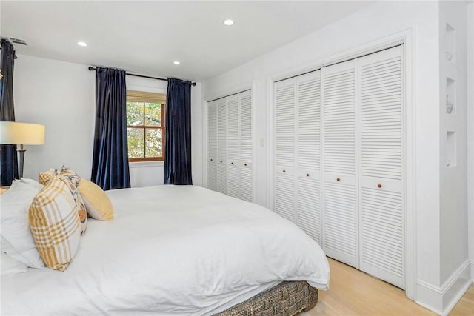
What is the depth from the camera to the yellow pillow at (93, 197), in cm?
178.7
